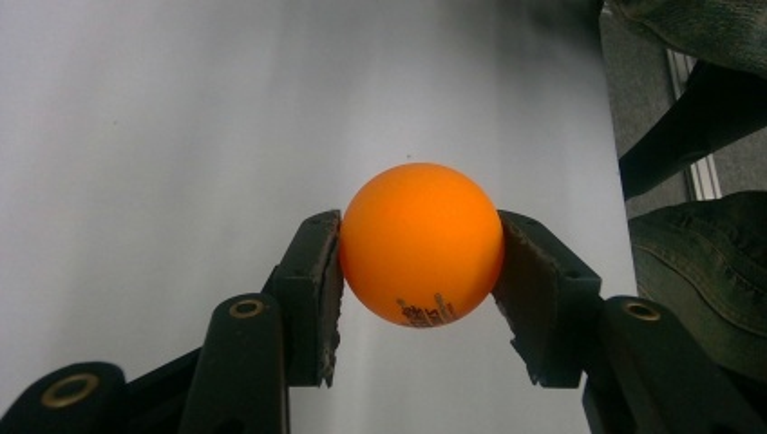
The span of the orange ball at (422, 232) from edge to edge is 3.3 centimeters.
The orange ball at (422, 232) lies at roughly 7.1 centimeters from the camera.
